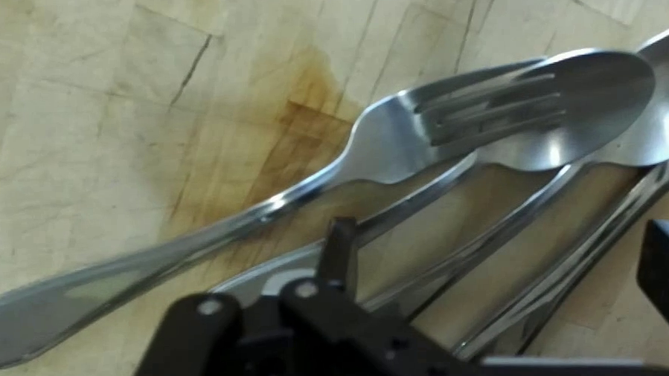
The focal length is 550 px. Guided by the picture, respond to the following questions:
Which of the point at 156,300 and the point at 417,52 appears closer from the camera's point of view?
the point at 417,52

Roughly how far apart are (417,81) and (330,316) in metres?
0.09

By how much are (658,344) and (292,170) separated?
164 millimetres

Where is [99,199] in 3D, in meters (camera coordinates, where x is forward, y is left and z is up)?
(0.173, 0.070, -0.003)

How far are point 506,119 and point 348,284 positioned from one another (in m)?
0.08

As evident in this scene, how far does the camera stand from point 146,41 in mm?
159

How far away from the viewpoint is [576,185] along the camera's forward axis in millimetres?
184

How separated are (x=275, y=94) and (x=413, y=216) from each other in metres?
0.06

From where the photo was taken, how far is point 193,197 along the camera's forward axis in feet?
0.57

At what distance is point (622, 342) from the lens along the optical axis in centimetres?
20.9

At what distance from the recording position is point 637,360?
0.696 feet

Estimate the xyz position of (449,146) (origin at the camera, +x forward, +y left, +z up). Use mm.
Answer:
(171, -37, 13)

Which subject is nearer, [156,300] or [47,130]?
[47,130]

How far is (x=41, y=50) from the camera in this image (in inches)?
6.21

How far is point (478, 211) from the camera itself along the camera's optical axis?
18.5 centimetres

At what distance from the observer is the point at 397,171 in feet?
0.57

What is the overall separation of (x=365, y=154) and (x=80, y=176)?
0.08m

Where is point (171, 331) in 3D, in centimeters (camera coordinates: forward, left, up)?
(10.5, 3.0, -2.6)

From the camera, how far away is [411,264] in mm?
189

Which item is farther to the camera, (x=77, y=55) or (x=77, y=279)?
(x=77, y=279)
